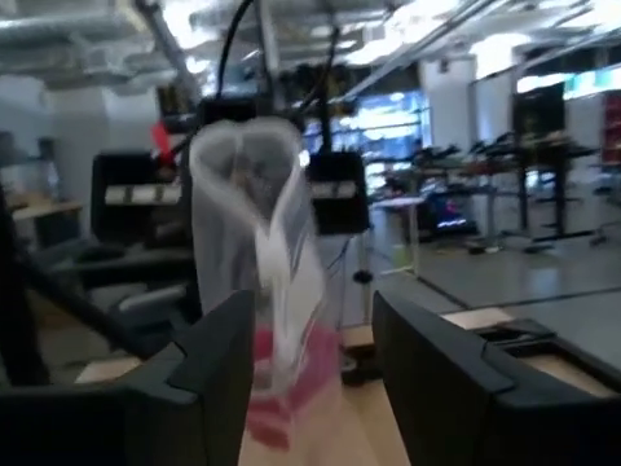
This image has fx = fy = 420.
Please report the distance between the lens and the point at <334, 431>.
It's roughly 0.48 meters from the lens.

Please report the distance between the lens and the point at <95, 35>.
It's roughly 4.24 meters from the lens.

Please report the distance between the lens and the point at <65, 148>.
It's roughly 4.29 meters from the lens.

